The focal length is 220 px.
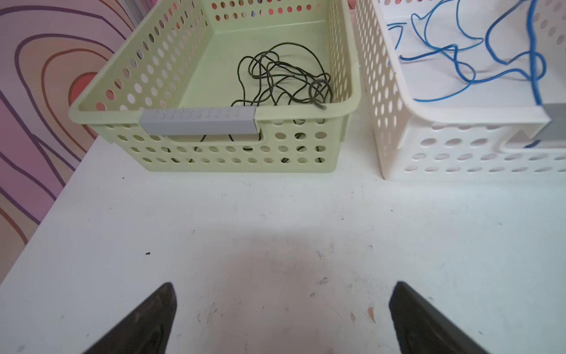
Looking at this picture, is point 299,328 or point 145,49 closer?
point 299,328

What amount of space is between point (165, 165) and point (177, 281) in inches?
3.93

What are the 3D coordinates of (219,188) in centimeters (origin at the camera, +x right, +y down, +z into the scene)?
(-6.1, 1.0, 21.2)

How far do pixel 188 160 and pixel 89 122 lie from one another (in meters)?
0.072

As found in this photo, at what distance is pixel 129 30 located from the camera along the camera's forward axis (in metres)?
0.396

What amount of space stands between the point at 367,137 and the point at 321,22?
0.728 feet

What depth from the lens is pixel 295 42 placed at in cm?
31.9

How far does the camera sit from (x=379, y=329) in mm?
143

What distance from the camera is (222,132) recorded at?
0.488 ft

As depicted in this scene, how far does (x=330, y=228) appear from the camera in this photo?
17.9 centimetres

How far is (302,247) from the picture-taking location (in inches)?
6.89

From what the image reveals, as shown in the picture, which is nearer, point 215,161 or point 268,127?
point 268,127

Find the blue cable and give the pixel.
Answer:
[457,50]

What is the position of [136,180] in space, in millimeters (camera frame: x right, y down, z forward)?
(-152, 3, 229)

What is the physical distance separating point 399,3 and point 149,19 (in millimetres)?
327

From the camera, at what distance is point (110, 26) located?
359 mm

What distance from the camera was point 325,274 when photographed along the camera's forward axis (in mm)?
163

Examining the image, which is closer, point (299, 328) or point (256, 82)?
point (299, 328)
